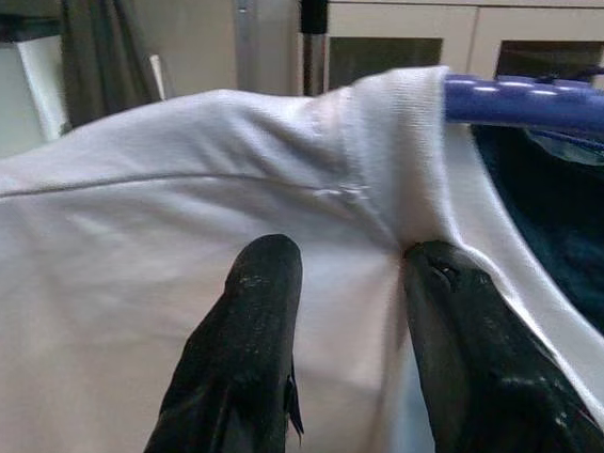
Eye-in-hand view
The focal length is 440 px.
Relative to the camera, the point at (92, 50) sits at a depth of 38 in.
Comparing the point at (193, 209) and the point at (75, 12), the more distant object is the point at (75, 12).
Between the point at (506, 305) and the point at (464, 207), the one lying at greater depth is the point at (464, 207).
The z-distance from the camera to the point at (172, 105) is 4 in.
